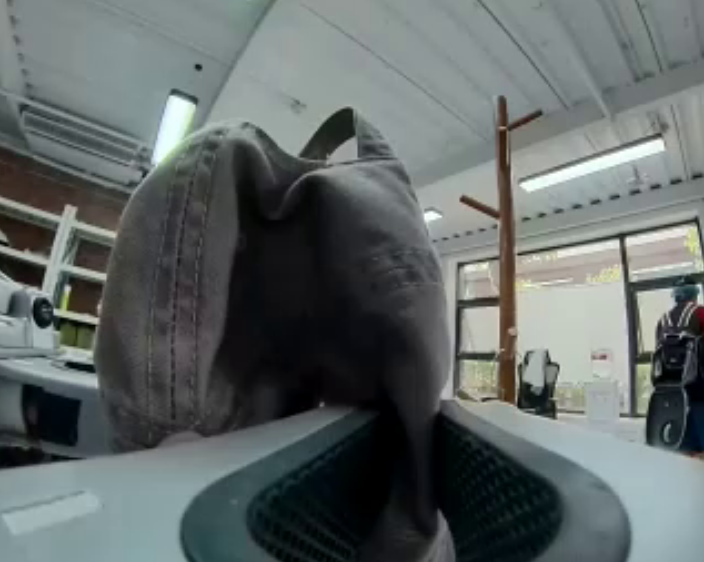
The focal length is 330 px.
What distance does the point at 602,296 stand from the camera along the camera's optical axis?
3333 mm

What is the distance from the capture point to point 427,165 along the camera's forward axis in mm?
3089

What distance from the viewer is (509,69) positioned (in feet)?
5.790

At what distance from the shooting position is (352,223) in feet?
0.347

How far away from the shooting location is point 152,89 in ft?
7.826

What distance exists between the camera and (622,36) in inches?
49.33

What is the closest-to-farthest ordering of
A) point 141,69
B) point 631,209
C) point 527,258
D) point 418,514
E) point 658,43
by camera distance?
point 418,514 → point 658,43 → point 141,69 → point 631,209 → point 527,258

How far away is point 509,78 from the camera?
6.044 feet

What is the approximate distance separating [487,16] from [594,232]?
3126 millimetres

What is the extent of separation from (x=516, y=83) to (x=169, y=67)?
2.550 m

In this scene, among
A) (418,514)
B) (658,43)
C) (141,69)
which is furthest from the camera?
(141,69)

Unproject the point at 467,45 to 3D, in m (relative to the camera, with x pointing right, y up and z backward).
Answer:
(0.668, 1.436, -1.662)

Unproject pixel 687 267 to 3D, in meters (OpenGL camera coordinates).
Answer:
(3.606, 0.038, -2.571)

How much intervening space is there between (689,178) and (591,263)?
60.38 inches

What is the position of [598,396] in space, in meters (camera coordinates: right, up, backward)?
(2.488, -1.281, -2.857)

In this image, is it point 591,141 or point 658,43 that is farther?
point 591,141

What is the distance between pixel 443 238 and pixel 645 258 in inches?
117.51

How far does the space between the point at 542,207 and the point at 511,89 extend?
7.196 ft

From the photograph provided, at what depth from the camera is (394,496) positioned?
10.6cm

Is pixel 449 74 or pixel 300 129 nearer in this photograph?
pixel 449 74

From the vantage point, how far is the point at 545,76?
173.8 cm

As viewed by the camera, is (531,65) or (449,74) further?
(449,74)

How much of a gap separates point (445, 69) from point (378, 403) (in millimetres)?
2367
